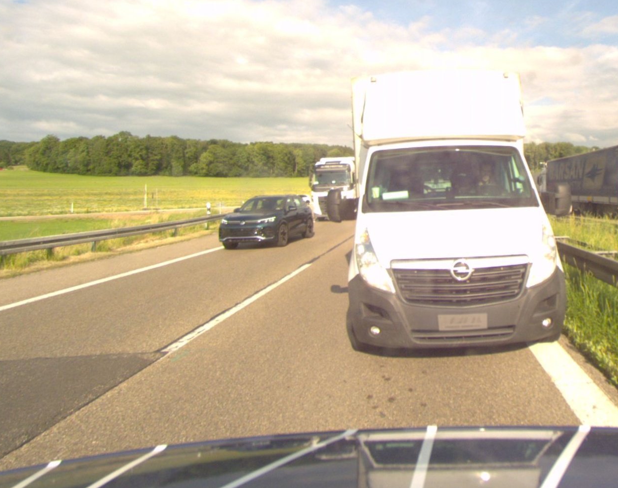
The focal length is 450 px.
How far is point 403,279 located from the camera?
3.83 m

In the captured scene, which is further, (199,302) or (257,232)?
(257,232)

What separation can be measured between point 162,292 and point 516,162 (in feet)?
22.8

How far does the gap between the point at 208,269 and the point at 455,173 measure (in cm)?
776

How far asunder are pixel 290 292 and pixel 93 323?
2762mm

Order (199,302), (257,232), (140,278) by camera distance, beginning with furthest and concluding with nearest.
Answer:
(257,232) → (140,278) → (199,302)

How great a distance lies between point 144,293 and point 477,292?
744 cm

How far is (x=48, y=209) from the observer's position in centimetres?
7135

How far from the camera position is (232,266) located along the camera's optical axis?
479 inches

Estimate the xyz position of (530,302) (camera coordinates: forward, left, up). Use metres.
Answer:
(3.41, -1.81, -0.50)

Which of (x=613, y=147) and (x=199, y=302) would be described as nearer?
(x=199, y=302)

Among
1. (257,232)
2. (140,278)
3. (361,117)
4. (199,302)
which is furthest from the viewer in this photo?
(257,232)

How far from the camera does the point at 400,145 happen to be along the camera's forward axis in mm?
4719

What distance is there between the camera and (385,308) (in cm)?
354

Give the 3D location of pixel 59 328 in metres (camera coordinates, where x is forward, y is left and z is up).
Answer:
(7.43, 3.16, -1.08)

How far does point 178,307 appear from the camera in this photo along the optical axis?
8001 mm

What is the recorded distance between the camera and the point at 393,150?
481cm

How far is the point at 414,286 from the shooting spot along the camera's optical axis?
11.8 feet

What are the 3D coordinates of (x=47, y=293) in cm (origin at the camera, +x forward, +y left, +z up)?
(1037, 463, -87)

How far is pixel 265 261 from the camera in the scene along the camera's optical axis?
12.5m

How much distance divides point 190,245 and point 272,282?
9706mm

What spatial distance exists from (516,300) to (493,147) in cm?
188

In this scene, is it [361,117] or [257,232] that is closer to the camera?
[361,117]
